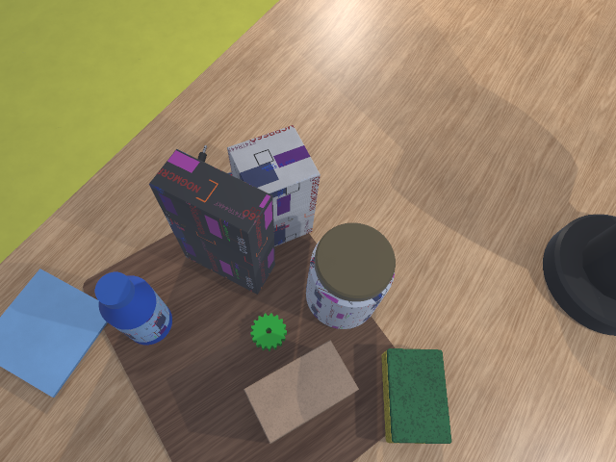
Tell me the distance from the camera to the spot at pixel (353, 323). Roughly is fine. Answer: It's about 494 mm away.
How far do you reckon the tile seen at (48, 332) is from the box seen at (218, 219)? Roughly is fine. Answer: ~262 mm
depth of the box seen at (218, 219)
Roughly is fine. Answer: Roughly 383 mm from the viewpoint.
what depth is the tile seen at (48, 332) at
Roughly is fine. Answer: That's 495 mm.
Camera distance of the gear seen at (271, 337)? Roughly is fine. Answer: I'd say 497 mm.
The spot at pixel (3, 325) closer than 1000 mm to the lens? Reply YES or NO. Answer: YES.
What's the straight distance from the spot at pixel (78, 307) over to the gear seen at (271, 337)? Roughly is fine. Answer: My estimate is 217 mm.
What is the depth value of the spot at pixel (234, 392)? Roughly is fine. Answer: Around 484 mm.
